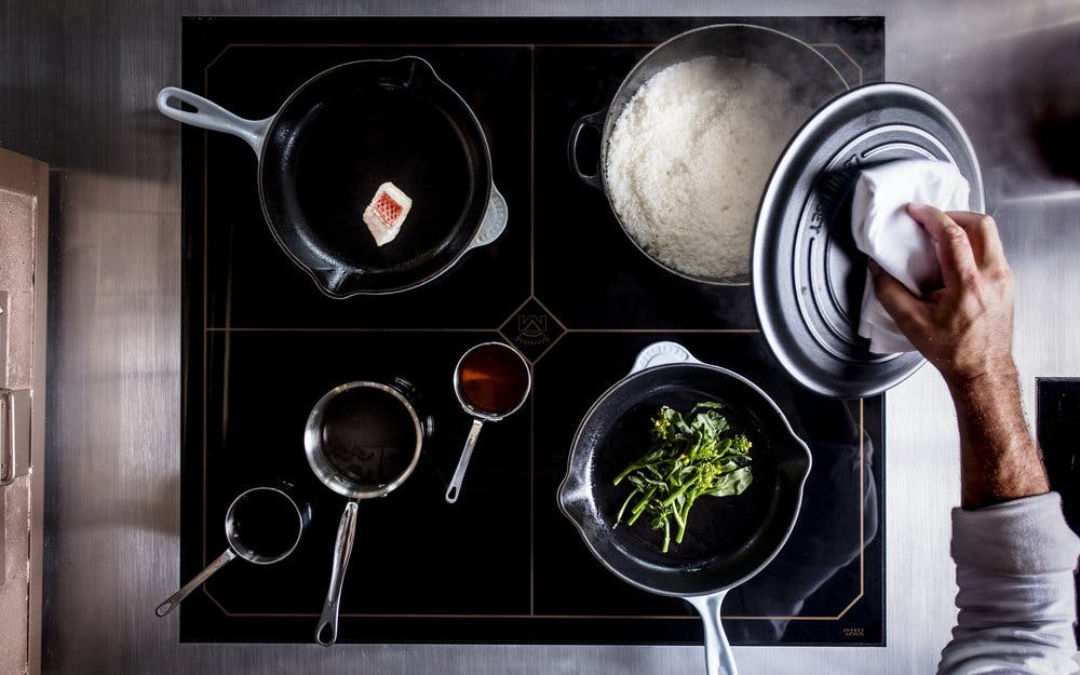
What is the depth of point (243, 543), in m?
0.98
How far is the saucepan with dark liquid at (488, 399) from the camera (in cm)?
94.6
